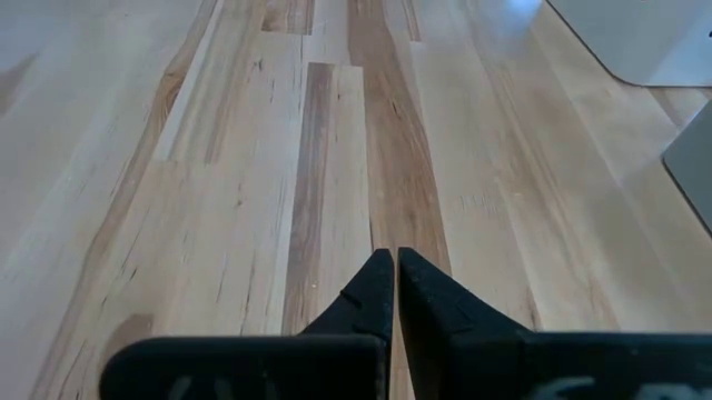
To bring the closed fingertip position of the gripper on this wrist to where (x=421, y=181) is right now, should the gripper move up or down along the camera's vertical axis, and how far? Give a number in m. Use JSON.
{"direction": "up", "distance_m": 0.031}

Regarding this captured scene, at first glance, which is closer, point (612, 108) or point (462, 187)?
point (462, 187)

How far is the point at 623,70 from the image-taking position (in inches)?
13.27

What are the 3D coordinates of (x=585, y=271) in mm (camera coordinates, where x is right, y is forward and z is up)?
(131, 209, -41)

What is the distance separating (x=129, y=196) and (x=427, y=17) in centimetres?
31.4

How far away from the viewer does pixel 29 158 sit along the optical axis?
206 millimetres

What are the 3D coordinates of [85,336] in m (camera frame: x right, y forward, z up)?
(-0.122, 0.157, -0.060)

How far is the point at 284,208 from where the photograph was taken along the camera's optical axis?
0.684 ft

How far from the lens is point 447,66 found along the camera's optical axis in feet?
1.033

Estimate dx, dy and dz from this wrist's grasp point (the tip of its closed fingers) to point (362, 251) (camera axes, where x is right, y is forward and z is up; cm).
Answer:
(-1.0, 8.9, -0.9)

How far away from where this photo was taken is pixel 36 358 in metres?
0.150

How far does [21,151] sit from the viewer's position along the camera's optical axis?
0.208 metres

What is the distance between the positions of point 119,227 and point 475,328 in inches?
7.69

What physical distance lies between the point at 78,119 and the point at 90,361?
0.157m

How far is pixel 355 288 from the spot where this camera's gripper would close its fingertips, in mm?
35

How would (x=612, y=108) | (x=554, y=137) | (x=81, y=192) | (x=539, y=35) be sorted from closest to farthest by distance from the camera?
(x=81, y=192)
(x=554, y=137)
(x=612, y=108)
(x=539, y=35)

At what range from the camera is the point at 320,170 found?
0.749ft

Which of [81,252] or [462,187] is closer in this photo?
[81,252]

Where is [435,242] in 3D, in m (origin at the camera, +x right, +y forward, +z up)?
(0.042, 0.208, -0.024)

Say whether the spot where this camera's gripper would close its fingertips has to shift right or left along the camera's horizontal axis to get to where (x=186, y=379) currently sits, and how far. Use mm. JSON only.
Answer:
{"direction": "left", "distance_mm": 28}

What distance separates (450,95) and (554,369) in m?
0.280

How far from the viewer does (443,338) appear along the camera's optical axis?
0.205 ft

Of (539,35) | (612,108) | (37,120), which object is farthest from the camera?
(539,35)

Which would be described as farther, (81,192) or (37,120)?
(37,120)

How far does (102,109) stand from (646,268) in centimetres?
35.9

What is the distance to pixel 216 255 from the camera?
0.187 metres

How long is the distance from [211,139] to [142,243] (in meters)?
0.080
